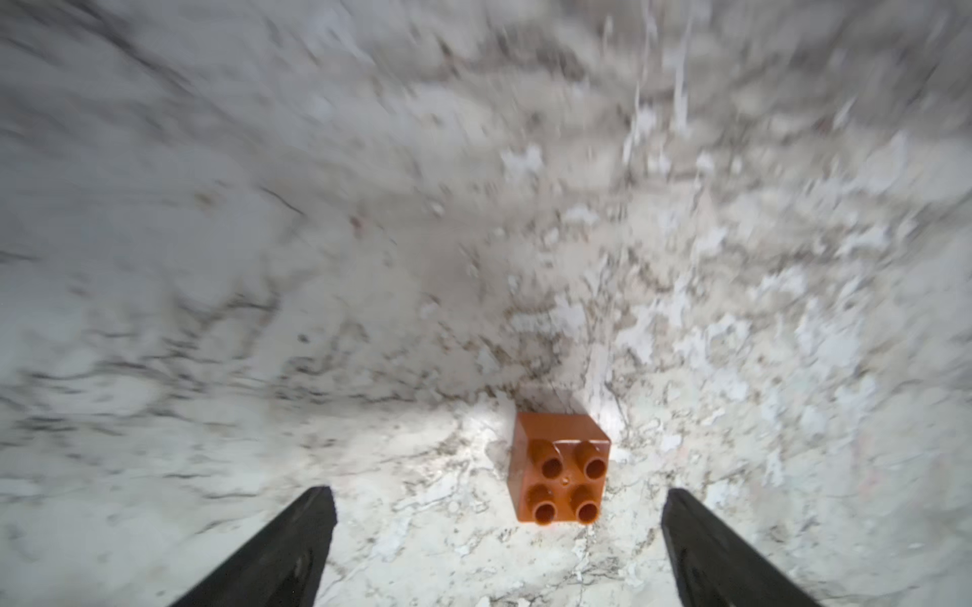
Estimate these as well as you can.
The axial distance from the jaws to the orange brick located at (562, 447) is 2.4 centimeters.
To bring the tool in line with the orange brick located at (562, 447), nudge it right.
